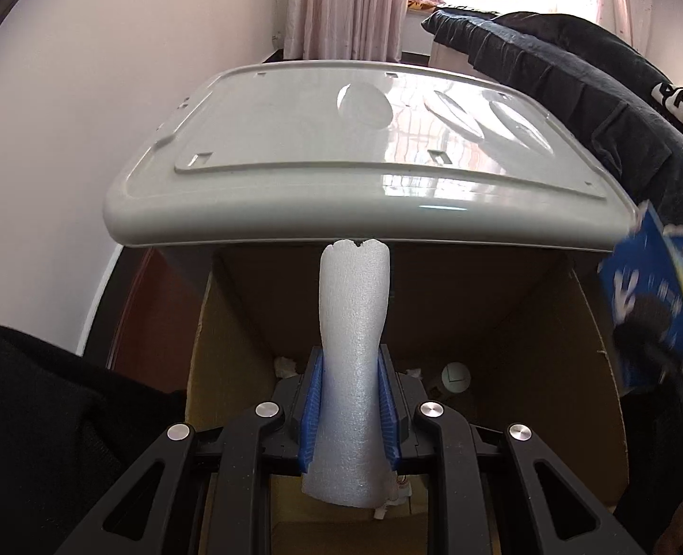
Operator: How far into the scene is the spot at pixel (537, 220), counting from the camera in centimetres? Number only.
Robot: 20.7
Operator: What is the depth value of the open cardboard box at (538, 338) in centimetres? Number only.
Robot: 29.5
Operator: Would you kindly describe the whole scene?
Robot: A black gripper with blue pads holds a pale item over an open box with a few small things inside. A large, glossy, pale plastic surface sits just beyond the box, and part of something blue is visible at the right. In the background there are pale walls, pink curtains and dark fabric-covered furniture.
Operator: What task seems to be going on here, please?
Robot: Moving an item into or out of a box
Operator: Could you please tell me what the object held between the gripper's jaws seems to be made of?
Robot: White foam
